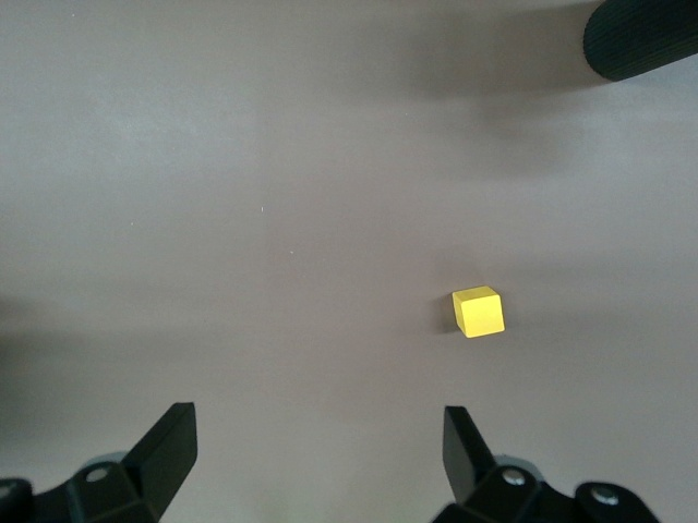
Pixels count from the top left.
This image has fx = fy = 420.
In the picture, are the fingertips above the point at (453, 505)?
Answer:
yes
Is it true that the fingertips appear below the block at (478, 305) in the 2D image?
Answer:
yes
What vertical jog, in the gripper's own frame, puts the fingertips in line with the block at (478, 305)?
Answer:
36 mm down
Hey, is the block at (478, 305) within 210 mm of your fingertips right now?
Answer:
no
